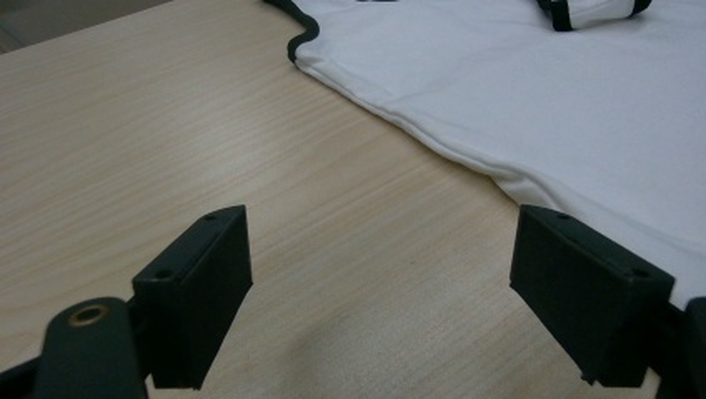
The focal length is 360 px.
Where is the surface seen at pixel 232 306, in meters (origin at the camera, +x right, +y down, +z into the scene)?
(-0.029, 0.026, 0.087)

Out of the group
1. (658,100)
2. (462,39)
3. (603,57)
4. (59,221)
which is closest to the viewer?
(59,221)

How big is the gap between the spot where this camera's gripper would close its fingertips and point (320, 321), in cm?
4.5

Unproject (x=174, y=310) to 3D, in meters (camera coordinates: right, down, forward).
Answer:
(-0.032, 0.020, 0.065)

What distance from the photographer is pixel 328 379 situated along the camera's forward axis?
115 mm

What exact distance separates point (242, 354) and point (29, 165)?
19.6 centimetres

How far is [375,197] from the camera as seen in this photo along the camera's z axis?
6.74 inches

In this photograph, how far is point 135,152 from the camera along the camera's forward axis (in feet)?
0.70

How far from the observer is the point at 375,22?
0.32 meters

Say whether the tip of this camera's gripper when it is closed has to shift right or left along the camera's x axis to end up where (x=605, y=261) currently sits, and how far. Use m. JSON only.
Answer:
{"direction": "right", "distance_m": 0.039}

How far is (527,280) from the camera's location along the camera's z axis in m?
0.09

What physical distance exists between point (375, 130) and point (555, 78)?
120 mm

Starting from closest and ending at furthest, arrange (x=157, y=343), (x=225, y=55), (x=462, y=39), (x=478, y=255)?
(x=157, y=343) → (x=478, y=255) → (x=462, y=39) → (x=225, y=55)

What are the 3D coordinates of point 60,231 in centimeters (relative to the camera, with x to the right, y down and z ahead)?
(-14.1, 1.6, 17.3)

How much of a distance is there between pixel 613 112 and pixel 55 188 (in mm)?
308

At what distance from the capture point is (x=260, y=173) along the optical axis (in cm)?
19.1

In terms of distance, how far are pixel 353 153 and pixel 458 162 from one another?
55 mm

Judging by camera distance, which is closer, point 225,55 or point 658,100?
point 658,100

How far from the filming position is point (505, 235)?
0.488 ft

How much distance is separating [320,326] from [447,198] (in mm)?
81

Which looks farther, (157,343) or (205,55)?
(205,55)

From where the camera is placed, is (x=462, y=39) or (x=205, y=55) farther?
(x=205, y=55)

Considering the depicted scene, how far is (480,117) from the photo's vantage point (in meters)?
0.20

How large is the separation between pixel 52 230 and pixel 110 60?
0.22 metres

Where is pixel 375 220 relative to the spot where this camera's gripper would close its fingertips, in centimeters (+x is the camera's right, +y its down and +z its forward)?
(0.0, 0.2, 4.7)

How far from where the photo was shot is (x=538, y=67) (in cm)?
23.7

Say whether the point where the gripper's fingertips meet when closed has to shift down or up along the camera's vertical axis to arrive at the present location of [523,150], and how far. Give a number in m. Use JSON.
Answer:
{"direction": "up", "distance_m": 0.032}
